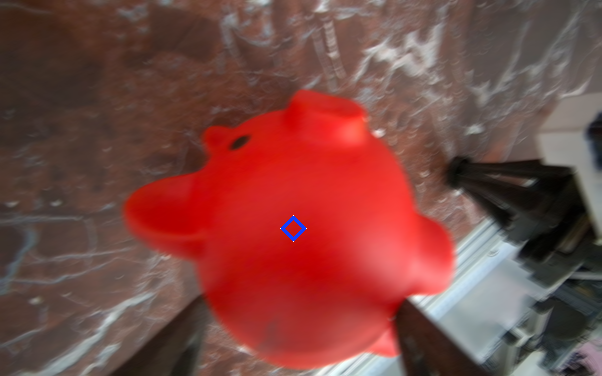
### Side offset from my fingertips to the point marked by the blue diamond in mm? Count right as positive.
-2

